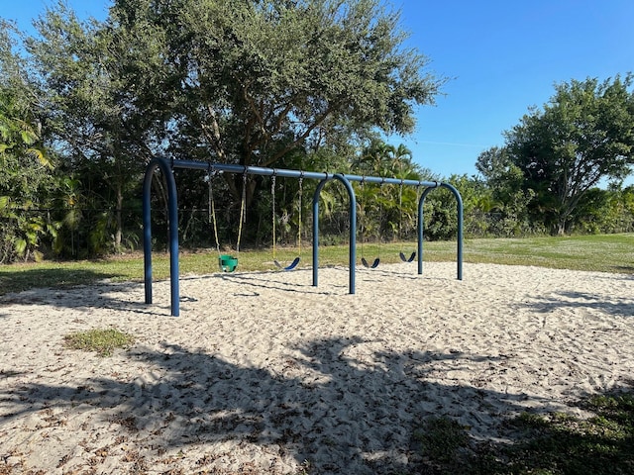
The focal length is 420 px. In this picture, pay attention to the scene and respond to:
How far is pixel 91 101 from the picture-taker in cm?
1188

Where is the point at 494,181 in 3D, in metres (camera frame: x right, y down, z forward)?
(12.44, -3.92, 29.42)

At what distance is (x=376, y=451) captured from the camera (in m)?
2.55

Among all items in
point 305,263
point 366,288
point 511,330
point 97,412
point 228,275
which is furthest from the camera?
point 305,263

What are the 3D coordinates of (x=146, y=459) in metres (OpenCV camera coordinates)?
(-1.00, 1.30, 2.46)

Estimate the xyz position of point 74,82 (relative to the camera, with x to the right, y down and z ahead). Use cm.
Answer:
(-713, -457, 1238)

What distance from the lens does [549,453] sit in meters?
2.46

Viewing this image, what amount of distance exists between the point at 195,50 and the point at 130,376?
419 inches

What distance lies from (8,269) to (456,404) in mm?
11576

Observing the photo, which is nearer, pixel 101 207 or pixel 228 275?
pixel 228 275

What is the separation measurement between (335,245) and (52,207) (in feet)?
34.2

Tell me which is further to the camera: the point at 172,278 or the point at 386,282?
the point at 386,282

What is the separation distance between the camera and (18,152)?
11688 mm

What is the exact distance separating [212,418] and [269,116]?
13462 mm

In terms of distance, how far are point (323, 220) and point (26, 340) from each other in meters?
13.7

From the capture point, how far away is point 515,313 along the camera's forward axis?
591 cm

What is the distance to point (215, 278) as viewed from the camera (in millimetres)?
9242

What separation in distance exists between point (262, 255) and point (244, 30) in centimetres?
692

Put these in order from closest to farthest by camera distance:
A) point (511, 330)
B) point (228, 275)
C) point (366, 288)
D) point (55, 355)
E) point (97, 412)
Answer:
point (97, 412)
point (55, 355)
point (511, 330)
point (366, 288)
point (228, 275)

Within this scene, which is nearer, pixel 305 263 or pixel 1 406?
pixel 1 406

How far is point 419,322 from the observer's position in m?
5.48

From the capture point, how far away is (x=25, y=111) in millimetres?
12117

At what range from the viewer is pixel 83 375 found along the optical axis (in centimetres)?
372
